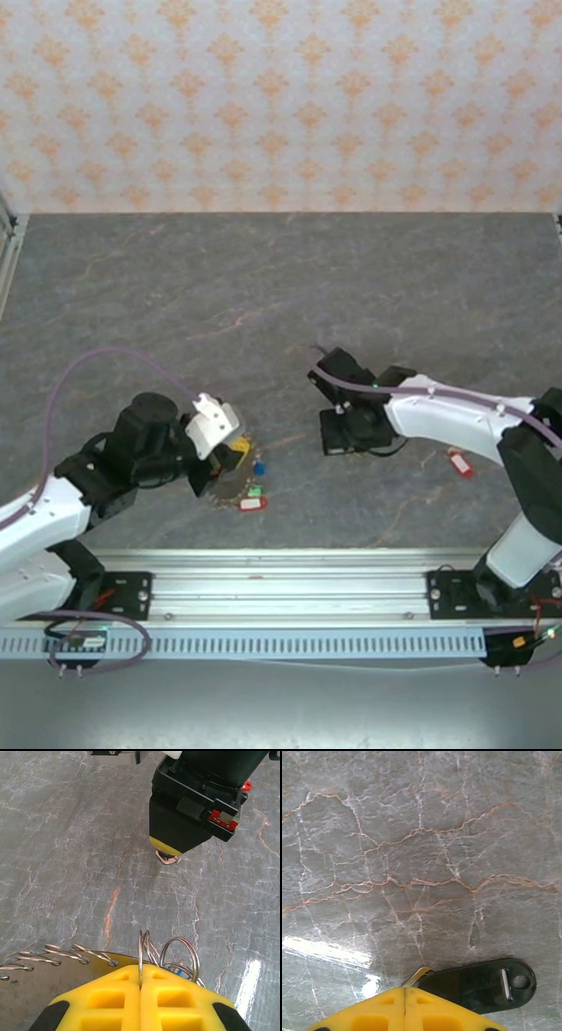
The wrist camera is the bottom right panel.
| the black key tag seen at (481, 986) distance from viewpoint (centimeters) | 10.1 |
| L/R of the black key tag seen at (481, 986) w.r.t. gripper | right |
